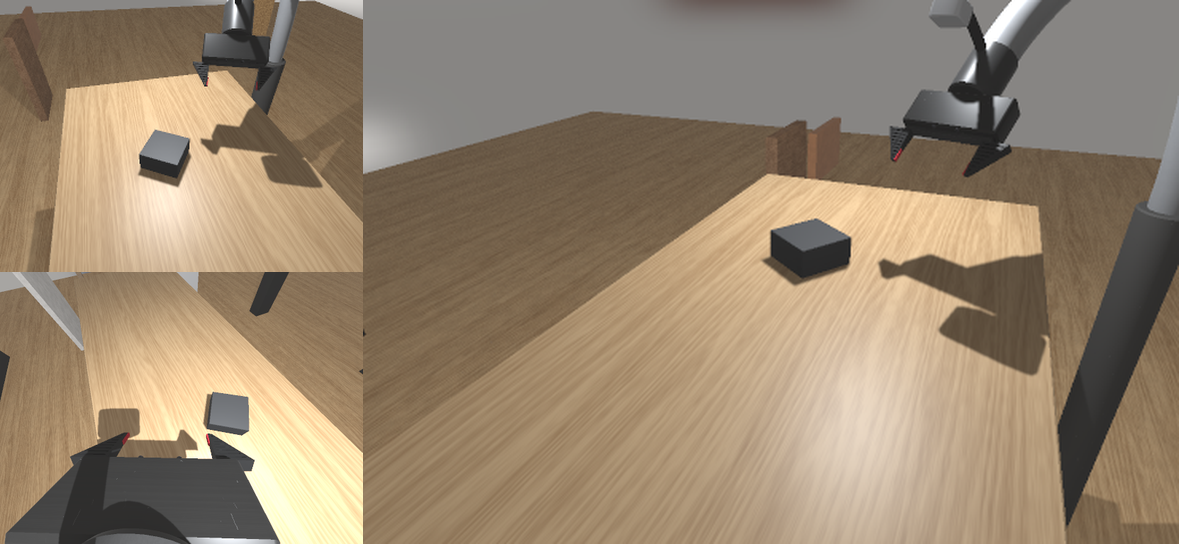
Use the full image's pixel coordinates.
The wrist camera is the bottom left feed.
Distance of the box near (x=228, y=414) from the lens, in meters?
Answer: 0.292 m.
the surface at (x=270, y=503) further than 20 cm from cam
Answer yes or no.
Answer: Yes
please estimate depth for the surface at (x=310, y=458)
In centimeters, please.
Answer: About 28.6 cm from the camera.
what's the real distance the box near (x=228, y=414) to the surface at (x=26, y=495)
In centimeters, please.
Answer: I'd say 171.1 cm.
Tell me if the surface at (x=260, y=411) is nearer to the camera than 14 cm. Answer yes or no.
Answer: No
